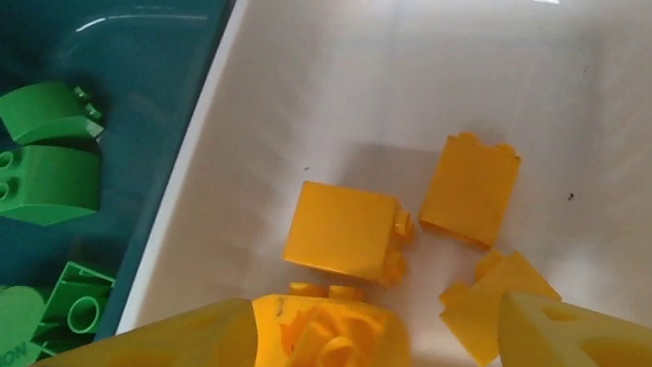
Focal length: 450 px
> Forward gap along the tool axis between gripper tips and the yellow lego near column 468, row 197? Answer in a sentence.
The axial distance from the jaws to the yellow lego near column 468, row 197 is 8.6 cm.
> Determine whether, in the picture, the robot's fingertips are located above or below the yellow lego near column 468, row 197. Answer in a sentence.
The robot's fingertips appear below the yellow lego near column 468, row 197 in the picture.
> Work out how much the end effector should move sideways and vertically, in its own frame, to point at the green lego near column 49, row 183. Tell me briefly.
Shift 15.6 cm left and 3.7 cm down.
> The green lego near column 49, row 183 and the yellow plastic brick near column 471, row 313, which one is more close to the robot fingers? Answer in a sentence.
In the comparison of the green lego near column 49, row 183 and the yellow plastic brick near column 471, row 313, the gripper's nearest is the yellow plastic brick.
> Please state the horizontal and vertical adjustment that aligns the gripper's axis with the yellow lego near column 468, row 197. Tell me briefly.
Move 3.9 cm right and 2.4 cm down.
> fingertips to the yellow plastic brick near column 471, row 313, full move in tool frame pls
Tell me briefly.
You'd move 3.2 cm right, 4.0 cm down and 4.0 cm forward.
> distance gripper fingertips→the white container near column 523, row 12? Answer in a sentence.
The gap between the jaw tips and the white container near column 523, row 12 is about 18.2 cm.
